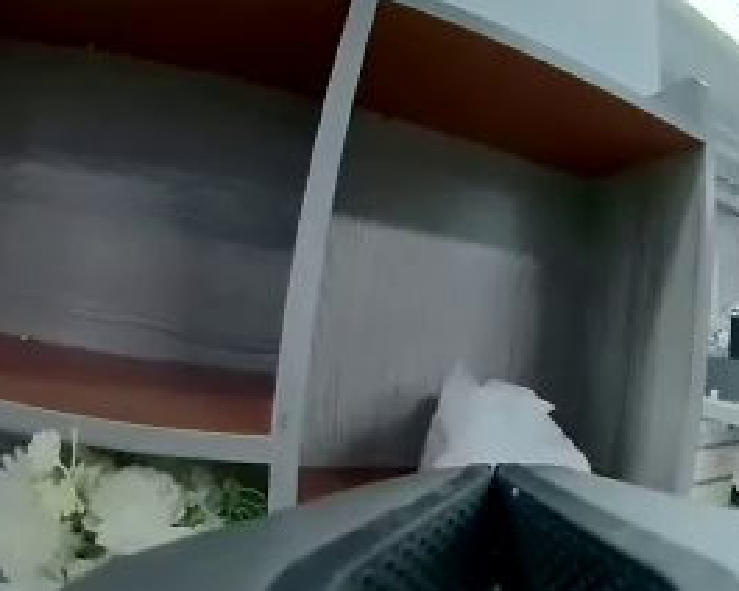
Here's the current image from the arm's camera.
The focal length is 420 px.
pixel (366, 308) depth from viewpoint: 0.306 metres
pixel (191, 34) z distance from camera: 0.231 metres
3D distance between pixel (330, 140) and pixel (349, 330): 0.160 metres
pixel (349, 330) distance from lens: 0.304 metres
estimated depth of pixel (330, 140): 0.170 metres
